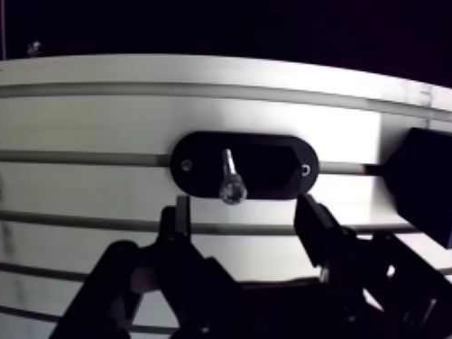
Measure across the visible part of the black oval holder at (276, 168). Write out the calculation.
Real size ≈ 10.5 cm
Opposite edges: (169, 165), (319, 171)
Size in the image = √((319 − 169)² + (171 − 165)²) = 150 px
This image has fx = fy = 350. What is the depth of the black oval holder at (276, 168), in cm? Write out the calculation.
Depth = focal length × real size ÷ size in the image = 350 × 10.5 ÷ 150 = 24.5 cm
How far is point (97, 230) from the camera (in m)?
0.256
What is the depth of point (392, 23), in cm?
21.5
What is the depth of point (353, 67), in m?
0.225
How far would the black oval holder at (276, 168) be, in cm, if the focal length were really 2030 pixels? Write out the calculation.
Depth = focal length × real size ÷ size in the image = 2030 × 10.5 ÷ 150 = 142.1 cm
